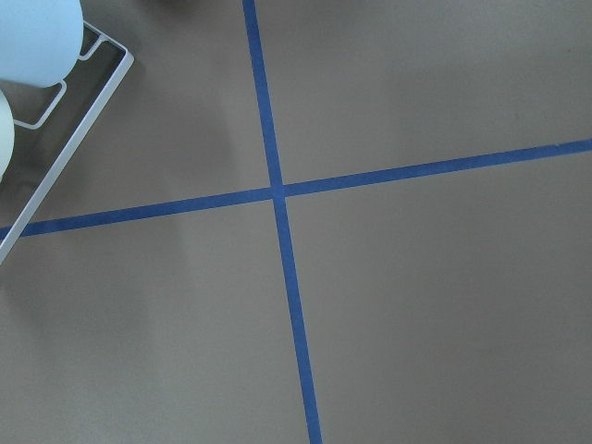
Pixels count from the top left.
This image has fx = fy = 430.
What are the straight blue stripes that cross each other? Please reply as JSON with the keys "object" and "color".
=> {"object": "crossing lines marked on the surface", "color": "blue"}
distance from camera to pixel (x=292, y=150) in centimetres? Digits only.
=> 35.8
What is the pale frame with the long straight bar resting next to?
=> It is next to smooth, rounded white objects at the left edge of the view.
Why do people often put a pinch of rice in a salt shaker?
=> The rice absorbs moisture, which helps keep the salt from clumping.
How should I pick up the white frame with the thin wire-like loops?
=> Grip it by its long straight bar and lift slowly, so the thin loops don't bend and nothing nearby gets knocked.
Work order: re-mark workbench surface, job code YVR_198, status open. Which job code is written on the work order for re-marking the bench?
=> The job code is YVR_198.
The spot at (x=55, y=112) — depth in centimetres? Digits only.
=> 35.2
